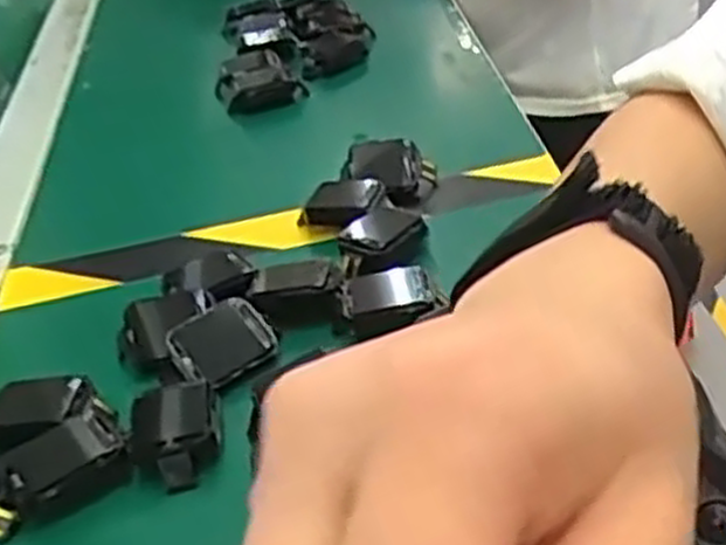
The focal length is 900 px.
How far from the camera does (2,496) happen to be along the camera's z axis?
0.359 metres

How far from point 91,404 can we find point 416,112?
2.110ft

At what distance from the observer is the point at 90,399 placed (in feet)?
1.312

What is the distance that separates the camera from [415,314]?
1.314 ft

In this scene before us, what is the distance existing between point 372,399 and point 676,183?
0.758 feet

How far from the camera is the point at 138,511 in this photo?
0.357 meters

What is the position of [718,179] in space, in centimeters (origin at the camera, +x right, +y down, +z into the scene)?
(12.6, -3.4, 30.8)

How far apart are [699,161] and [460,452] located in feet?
0.775

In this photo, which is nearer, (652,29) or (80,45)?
(80,45)

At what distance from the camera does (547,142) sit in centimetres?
100.4

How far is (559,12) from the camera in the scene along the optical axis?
3.019 ft

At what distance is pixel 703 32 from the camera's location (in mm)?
317

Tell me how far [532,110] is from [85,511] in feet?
2.510

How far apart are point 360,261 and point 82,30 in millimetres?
489

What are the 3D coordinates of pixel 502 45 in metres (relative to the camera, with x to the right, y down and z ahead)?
(0.151, -0.238, 0.976)

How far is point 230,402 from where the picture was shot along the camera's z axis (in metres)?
0.398

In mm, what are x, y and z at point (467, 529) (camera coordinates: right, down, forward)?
(12, 30, 102)

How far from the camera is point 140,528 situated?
13.78 inches

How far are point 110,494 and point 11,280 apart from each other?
18.7 centimetres
